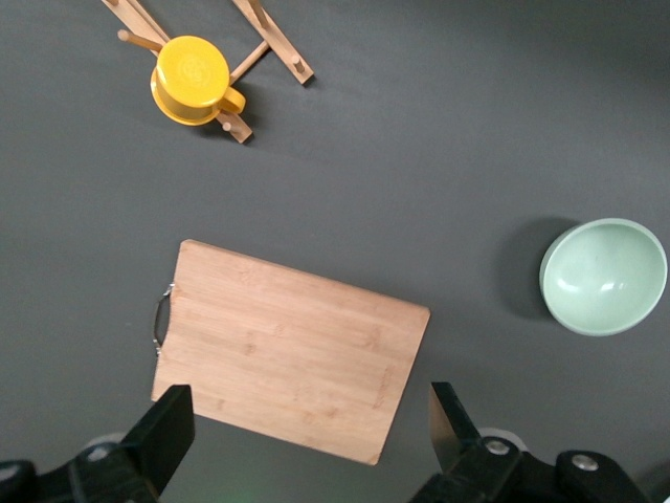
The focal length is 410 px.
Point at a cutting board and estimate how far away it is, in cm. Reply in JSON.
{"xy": [291, 355], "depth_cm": 54.8}
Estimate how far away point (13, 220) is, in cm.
54.1
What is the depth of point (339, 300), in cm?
52.7
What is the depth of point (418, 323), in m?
0.527
